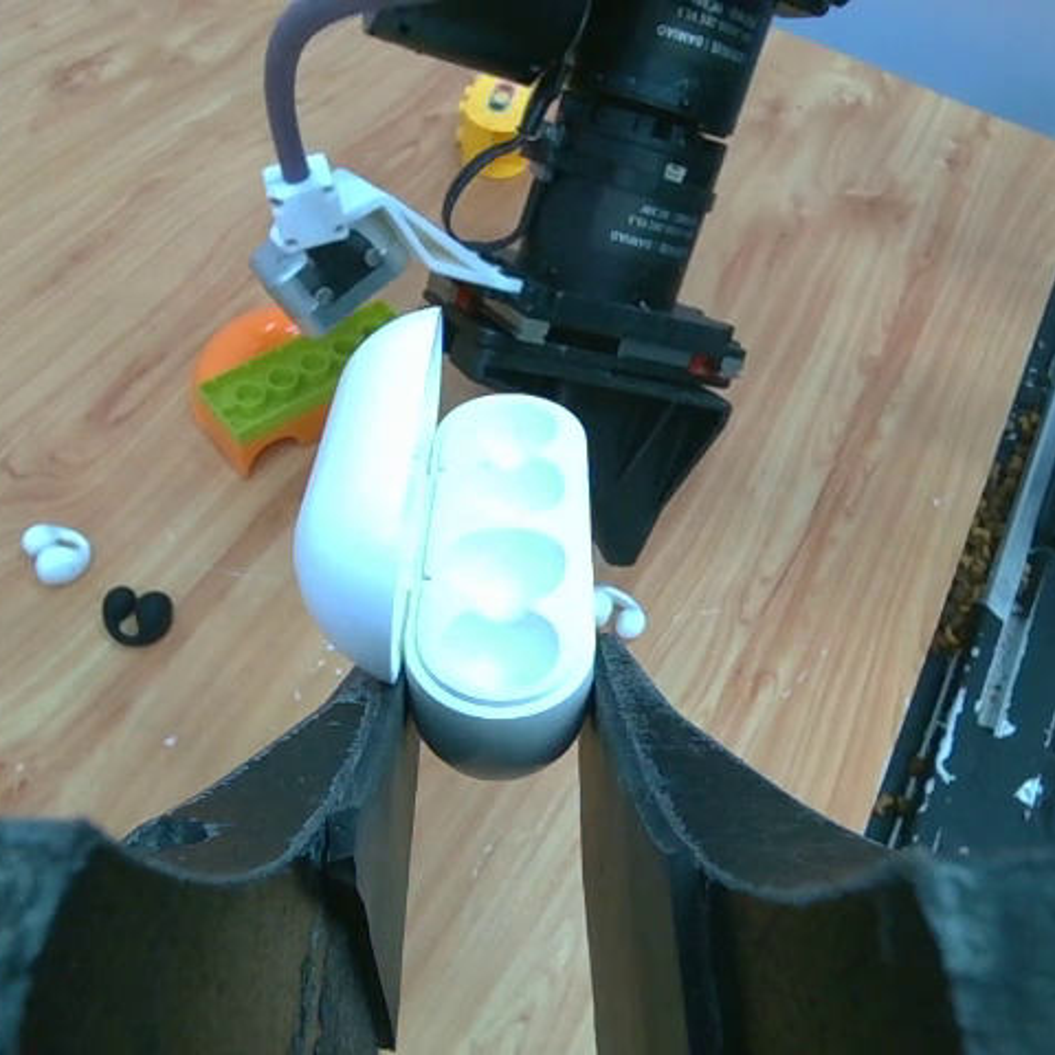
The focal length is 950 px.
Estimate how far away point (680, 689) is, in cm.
38.1
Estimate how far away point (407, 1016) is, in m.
0.304
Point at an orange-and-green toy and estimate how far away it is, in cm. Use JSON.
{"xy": [264, 379], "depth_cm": 40.7}
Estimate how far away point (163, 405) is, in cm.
42.7
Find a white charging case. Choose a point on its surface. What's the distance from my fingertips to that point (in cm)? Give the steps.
Where the fingertips would meet: pixel (502, 648), depth ≈ 14.9 cm
White charging case: pixel (445, 506), depth ≈ 13.0 cm
Ahead = object depth − fingertip depth = 13.0 − 14.9 = -1.9 cm
Right of the fingertips ≈ -0.8 cm
Down from the fingertips ≈ -2.2 cm
Straight-line distance = √(ahead² + right² + down²) = √((-1.9)² + (-0.8)² + (-2.2)²) = 3.0 cm
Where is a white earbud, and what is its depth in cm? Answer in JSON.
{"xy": [58, 548], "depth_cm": 36.7}
